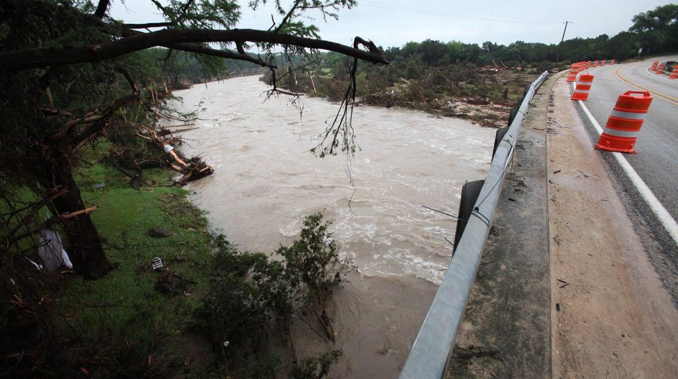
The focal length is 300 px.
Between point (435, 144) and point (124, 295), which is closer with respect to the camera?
point (124, 295)

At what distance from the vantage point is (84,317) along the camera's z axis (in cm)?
390

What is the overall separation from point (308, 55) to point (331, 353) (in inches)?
143

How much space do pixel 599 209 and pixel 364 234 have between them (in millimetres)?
4335

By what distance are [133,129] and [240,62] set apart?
209ft

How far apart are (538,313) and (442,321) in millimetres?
1017

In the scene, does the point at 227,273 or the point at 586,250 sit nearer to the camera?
the point at 586,250

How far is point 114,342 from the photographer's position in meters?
3.60

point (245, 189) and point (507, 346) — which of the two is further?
point (245, 189)

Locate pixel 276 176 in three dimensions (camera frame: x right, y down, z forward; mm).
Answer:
(-2097, -437, 10148)

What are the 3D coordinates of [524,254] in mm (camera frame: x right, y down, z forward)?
(1379, 483, 2244)

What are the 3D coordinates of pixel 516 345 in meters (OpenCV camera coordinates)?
(0.91, 0.80, 1.55)

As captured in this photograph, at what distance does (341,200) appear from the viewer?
8422 millimetres

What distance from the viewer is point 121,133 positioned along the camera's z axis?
5312 mm

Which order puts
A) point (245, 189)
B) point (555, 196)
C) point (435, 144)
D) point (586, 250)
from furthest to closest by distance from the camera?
point (435, 144), point (245, 189), point (555, 196), point (586, 250)

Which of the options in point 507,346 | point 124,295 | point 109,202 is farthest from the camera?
point 109,202

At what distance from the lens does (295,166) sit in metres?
10.9

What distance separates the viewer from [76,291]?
4391 mm

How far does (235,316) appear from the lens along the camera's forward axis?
406 cm

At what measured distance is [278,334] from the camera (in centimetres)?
440

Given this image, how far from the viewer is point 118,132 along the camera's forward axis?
5.07 m

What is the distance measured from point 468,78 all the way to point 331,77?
487 inches

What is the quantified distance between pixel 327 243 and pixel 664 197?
17.1ft
